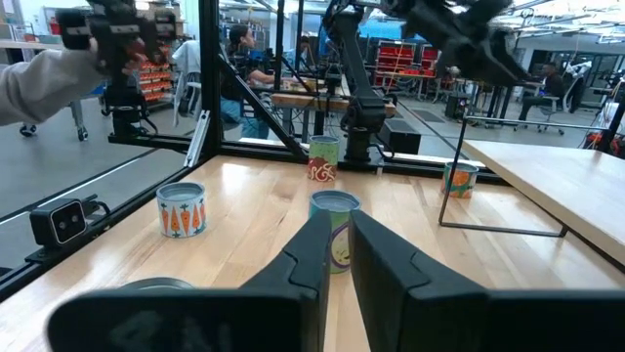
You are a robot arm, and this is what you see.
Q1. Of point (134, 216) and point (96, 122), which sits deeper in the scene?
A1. Point (96, 122).

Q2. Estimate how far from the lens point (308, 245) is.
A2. 7.8 centimetres.

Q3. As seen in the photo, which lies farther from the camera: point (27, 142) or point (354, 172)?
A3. Point (27, 142).

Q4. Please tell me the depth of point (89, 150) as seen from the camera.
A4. 314.6 centimetres.

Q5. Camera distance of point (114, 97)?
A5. 76.9 centimetres.

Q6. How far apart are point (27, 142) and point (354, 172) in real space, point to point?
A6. 392.8 centimetres.

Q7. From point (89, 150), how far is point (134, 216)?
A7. 332.9 centimetres.

